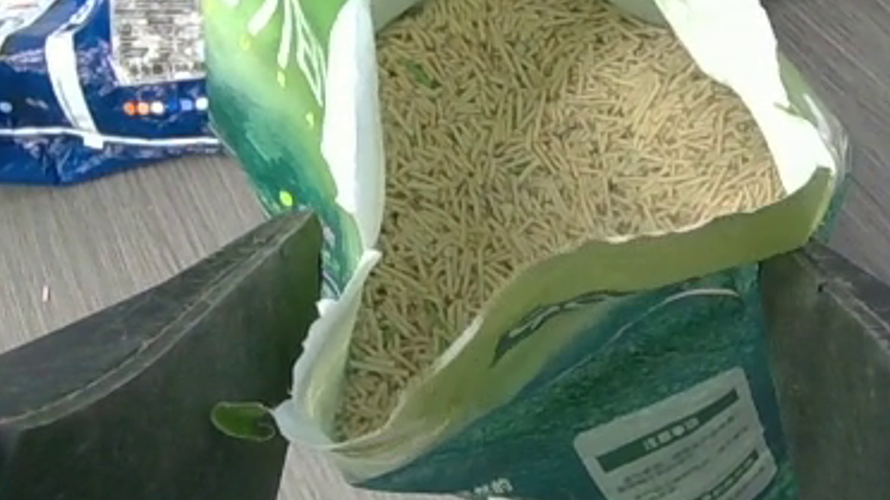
Input: Does moving the gripper forward 0.1 m result in the fingertips passing the bag seen at (58, 68)?
Output: no
Input: To line up with the bag seen at (58, 68), should the gripper slide right or left?
Output: left
